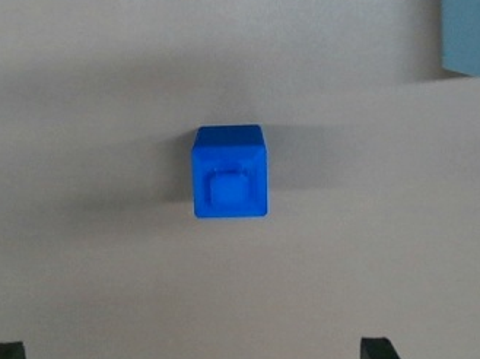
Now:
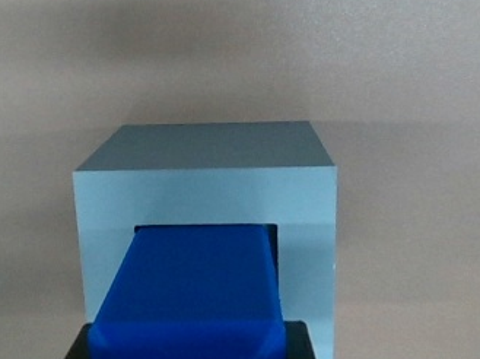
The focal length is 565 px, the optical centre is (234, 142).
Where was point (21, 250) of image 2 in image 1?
[365, 37]
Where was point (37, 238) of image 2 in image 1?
[378, 27]
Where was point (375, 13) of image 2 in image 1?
out of view
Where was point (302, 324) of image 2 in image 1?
on the gripper
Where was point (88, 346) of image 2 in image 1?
on the gripper
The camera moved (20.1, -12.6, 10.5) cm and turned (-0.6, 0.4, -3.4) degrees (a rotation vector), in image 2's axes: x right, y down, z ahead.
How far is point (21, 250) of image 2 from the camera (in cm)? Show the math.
In image 1: (365, 37)
Lens distortion: small
Corrected for the turn = (365, 37) rotated by (0.6, -0.4, 3.4) degrees = (367, 39)
Parallax in x = 367 - 21 = 346 px
Pixels from centre = 367 - 234 = 133 px
Depth = (focal length * move right - pixels from centre * move ahead) / parallax = (565 * 20.1 - 133 * 10.5) / 346 = (11356.5 - 1396.5) / 346 = 9960 / 346 = 28.8 cm
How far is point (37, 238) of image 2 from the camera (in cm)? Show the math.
In image 1: (378, 27)
Lens distortion: small
Corrected for the turn = (378, 27) rotated by (0.6, -0.4, 3.4) degrees = (381, 30)
Parallax in x = 381 - 37 = 344 px
Pixels from centre = 381 - 234 = 147 px
Depth = (focal length * move right - pixels from centre * move ahead) / parallax = (565 * 20.1 - 147 * 10.5) / 344 = (11356.5 - 1543.5) / 344 = 9813 / 344 = 28.5 cm
